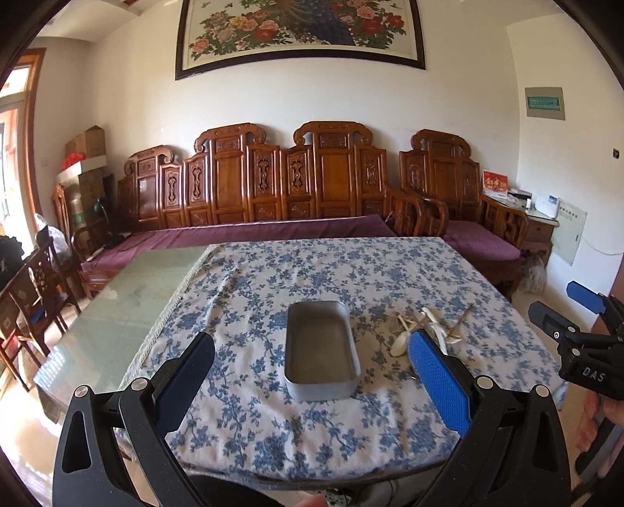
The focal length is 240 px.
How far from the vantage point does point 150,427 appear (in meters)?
0.046

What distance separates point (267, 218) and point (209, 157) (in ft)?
1.977

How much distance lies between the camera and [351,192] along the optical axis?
1.495 meters

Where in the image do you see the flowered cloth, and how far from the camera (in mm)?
(273,280), 680 mm

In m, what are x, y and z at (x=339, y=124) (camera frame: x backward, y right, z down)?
(-1.360, 0.178, -0.914)

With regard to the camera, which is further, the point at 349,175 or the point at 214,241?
the point at 349,175

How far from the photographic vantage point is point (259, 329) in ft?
1.665

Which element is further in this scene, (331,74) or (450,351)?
(331,74)

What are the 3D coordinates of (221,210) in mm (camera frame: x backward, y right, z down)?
(-1518, -613, -373)

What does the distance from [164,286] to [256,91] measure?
1.380m

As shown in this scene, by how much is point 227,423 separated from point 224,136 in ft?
5.277

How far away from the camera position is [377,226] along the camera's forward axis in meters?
1.350

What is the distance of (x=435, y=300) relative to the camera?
57.1 cm

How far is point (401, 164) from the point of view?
57.07 inches

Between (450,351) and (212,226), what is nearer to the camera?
(450,351)

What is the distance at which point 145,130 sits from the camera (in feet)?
4.309

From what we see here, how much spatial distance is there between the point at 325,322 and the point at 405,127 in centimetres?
152.6

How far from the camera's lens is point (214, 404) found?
0.336 m
